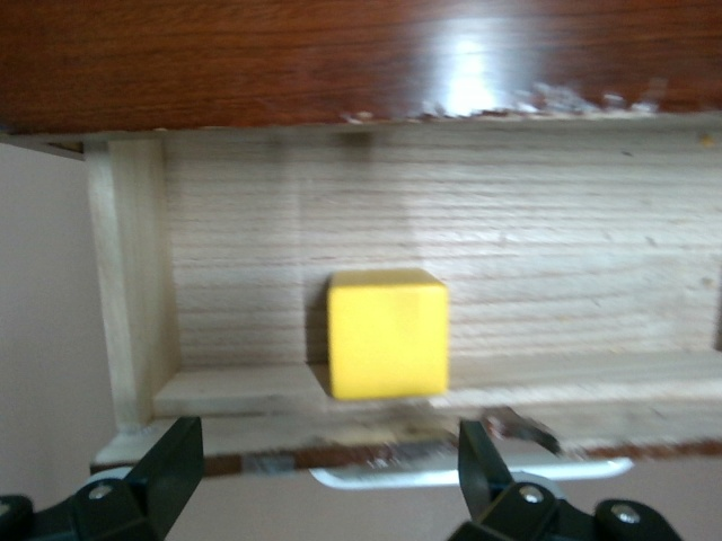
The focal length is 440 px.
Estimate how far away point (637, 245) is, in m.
0.229
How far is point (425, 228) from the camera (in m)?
0.221
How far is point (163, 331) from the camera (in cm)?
20.5
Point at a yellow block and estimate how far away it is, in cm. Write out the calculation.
Pixel: (389, 334)
Endpoints: (328, 335), (448, 332)
Span in pixels = √((448 - 328)² + (335 - 332)²) = 120 px
True span ≈ 5.0 cm
Depth = focal length · true span / span in pixels = 440 · 5.0 / 120 = 18.3 cm
